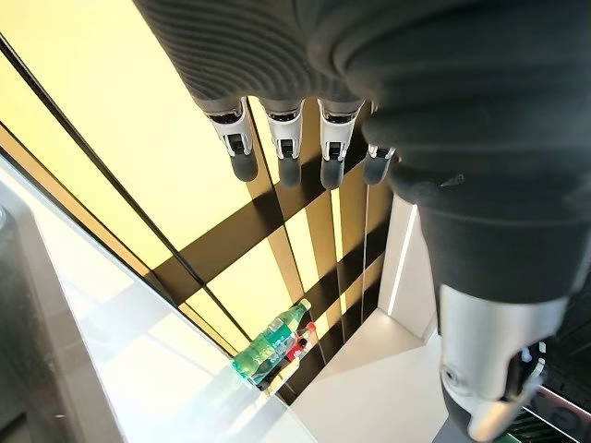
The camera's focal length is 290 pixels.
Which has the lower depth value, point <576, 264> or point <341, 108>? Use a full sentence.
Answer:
The nearer to the camera, of point <576, 264> and point <341, 108>, is point <576, 264>.
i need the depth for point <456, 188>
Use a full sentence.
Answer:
The image puts point <456, 188> at a depth of 60 millimetres.
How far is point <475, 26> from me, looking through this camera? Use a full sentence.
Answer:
Point <475, 26> has a depth from the camera of 44 millimetres.
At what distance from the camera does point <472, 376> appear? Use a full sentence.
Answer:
Measured from the camera, point <472, 376> is 87 millimetres away.
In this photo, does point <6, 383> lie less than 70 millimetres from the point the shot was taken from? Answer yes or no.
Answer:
no
